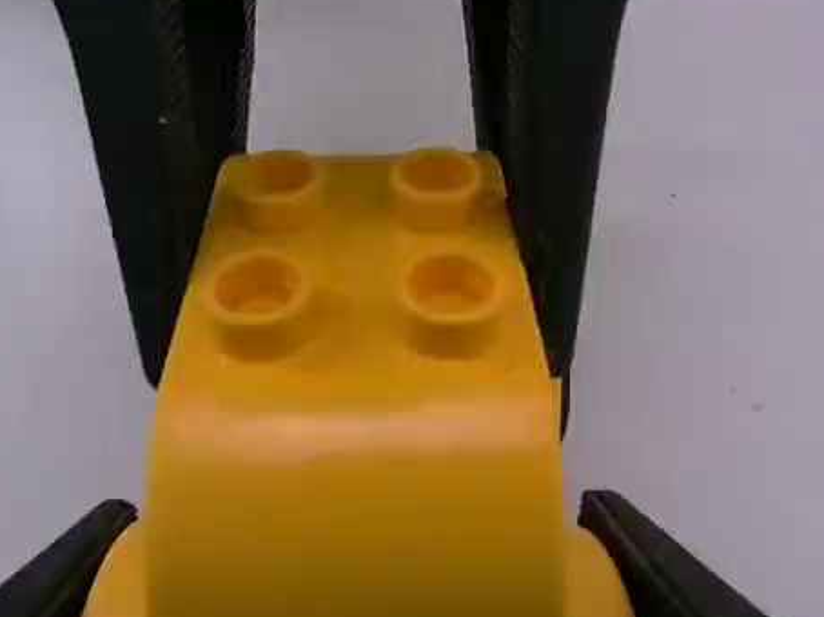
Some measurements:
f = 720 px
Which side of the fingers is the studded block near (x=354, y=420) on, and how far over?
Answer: 0.1cm left
